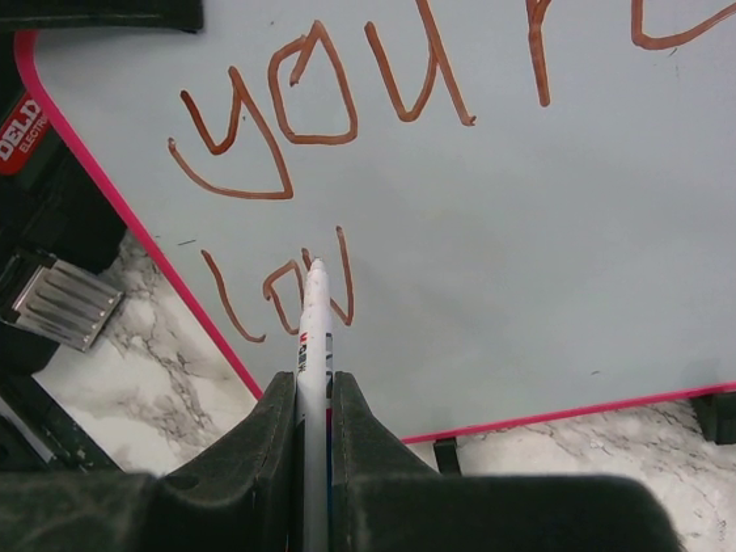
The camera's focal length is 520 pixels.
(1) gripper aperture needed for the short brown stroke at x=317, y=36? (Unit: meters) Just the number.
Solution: 0.028
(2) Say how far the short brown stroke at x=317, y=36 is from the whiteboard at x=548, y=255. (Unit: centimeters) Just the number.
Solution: 13.4
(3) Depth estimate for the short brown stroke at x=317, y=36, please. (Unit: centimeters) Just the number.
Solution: 17.5
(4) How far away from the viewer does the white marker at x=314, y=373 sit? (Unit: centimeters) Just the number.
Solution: 13.7
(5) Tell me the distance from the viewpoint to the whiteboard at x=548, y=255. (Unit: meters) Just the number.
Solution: 0.230
